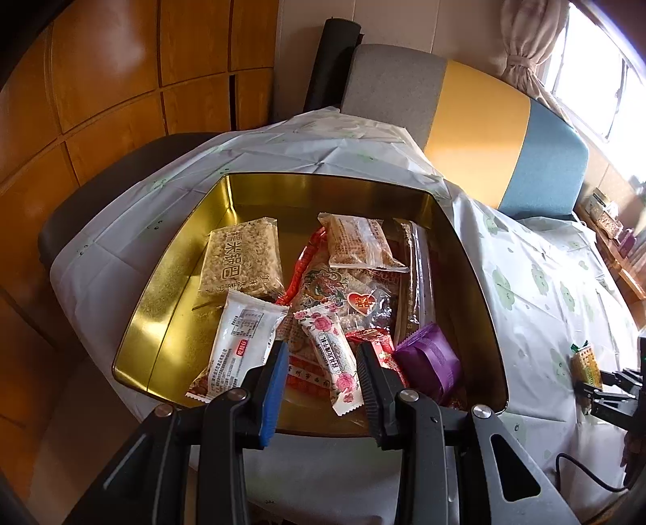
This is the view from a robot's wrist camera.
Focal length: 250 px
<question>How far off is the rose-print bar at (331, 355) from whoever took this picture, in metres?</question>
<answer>0.162 m</answer>
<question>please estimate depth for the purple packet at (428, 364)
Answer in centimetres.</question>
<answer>15.5 cm</answer>
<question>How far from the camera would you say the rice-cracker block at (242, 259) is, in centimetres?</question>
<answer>21.9 cm</answer>
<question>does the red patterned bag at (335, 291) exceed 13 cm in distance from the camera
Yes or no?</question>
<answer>yes</answer>
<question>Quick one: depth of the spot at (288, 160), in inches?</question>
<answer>16.5 in</answer>
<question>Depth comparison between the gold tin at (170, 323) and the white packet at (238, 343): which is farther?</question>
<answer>the gold tin</answer>
